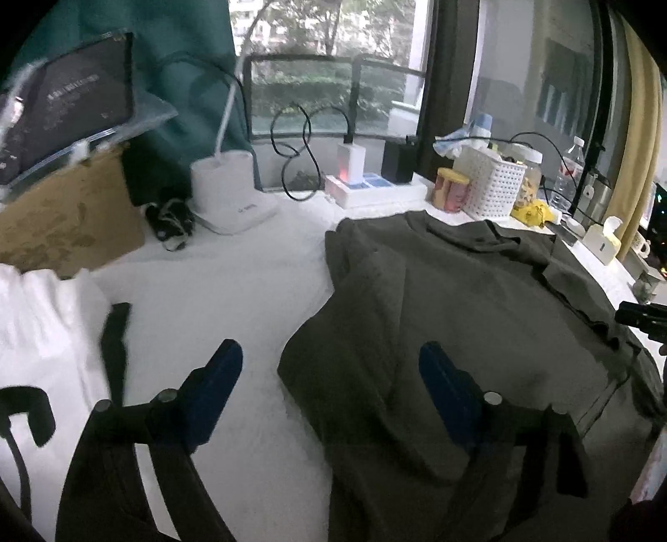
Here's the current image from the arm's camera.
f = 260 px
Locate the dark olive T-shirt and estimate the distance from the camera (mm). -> (467, 317), 206 mm
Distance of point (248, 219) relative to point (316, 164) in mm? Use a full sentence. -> The segment joining point (316, 164) and point (248, 219) has a length of 145 mm.
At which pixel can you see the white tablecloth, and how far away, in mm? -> (217, 292), 210 mm
